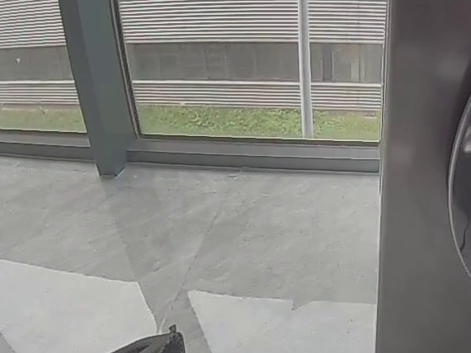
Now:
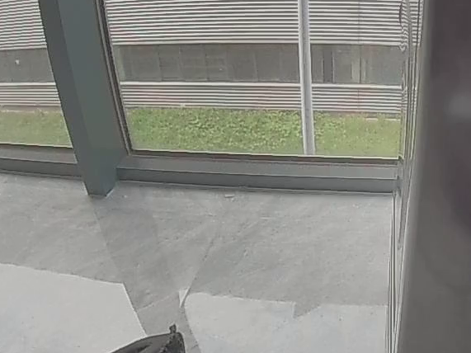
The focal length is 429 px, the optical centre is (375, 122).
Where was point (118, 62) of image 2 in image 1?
[128, 53]
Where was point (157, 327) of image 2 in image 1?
[163, 295]
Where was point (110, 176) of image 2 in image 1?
[121, 158]
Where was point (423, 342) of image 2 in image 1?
[400, 272]
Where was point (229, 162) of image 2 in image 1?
[232, 144]
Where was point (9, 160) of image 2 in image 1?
[22, 143]
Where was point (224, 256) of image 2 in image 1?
[228, 226]
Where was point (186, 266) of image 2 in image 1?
[192, 236]
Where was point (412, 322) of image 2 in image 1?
[390, 252]
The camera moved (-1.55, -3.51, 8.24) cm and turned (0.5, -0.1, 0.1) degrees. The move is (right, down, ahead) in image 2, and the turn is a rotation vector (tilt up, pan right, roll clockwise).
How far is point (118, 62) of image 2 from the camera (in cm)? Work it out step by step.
Match in image 1: (128, 53)
Lens distortion: too large to triangulate
Depth ≈ 106.0 cm
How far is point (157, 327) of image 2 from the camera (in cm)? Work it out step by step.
Match in image 1: (163, 295)
Lens distortion: too large to triangulate
Depth ≈ 70.9 cm
